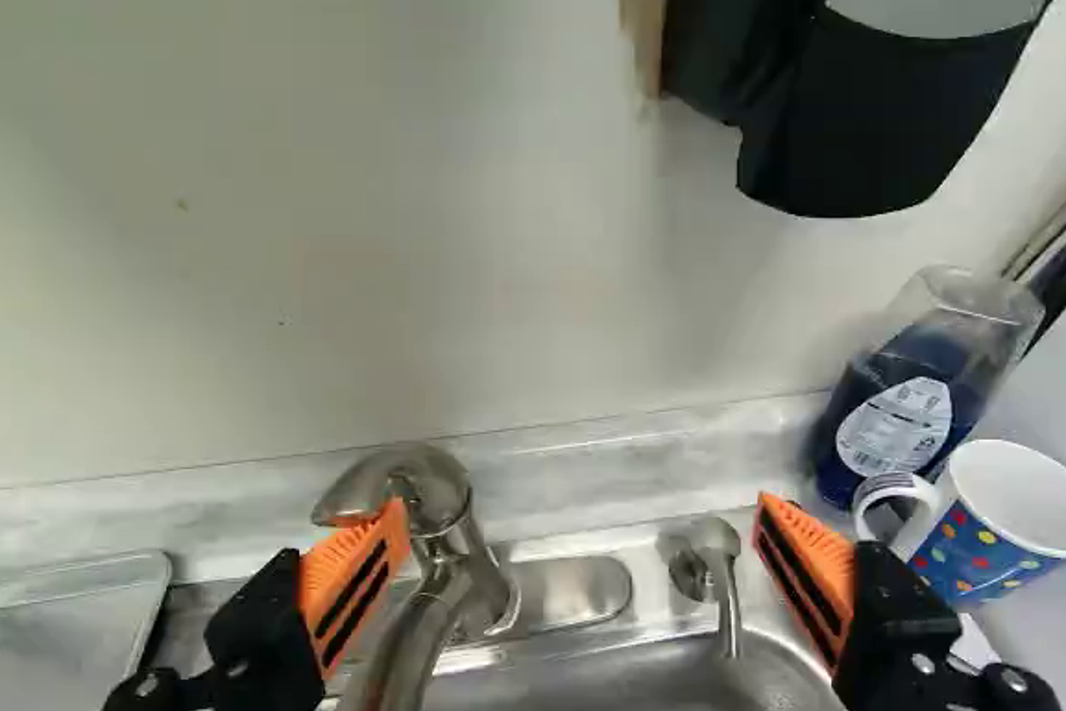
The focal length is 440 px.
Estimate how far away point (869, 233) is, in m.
0.29
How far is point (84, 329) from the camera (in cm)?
25.6
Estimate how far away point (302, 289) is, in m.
0.26
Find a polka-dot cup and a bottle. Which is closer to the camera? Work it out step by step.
Polka-dot cup: pixel (1007, 514), depth ≈ 27.1 cm
Bottle: pixel (913, 392), depth ≈ 30.0 cm
Compare the depths: 27.1 < 30.0
Closer: polka-dot cup
